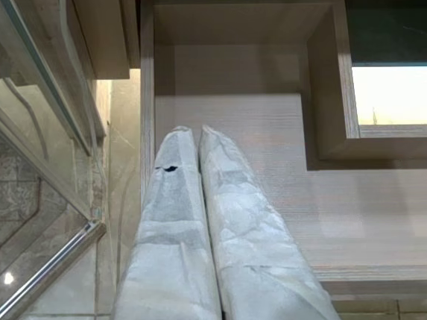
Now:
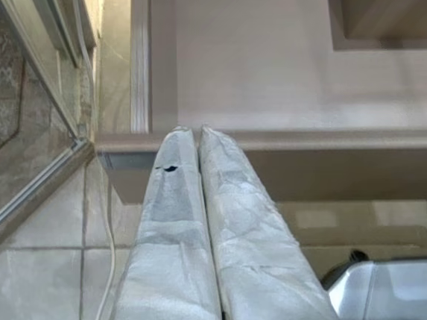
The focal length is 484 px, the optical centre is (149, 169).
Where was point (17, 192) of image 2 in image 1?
[38, 267]
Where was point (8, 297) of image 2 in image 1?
out of view
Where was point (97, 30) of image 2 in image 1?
[106, 120]
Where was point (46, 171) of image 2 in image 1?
[63, 249]
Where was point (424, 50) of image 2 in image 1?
[382, 170]
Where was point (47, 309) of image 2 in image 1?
out of view
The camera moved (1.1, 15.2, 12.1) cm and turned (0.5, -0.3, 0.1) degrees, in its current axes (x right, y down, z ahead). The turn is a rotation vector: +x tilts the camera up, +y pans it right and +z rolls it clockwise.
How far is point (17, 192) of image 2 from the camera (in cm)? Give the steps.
Same point in image 1: (38, 267)
Lens distortion: small
With the camera's turn undone = (38, 267) rotated by (-0.5, 0.3, -0.1) degrees = (41, 271)
Shift in y = 271 - 192 = 79 px
Pixels from centre = 271 - 169 = 102 px
Depth = (focal length * move down - pixels from centre * move ahead) / shift = (484 * 15.2 - 102 * 12.1) / 79 = (7356.8 - 1234.2) / 79 = 6122.6 / 79 = 77.5 cm
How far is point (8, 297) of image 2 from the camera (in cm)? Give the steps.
Same point in image 1: out of view, so can't triangulate
Estimated depth: about 75.5 cm
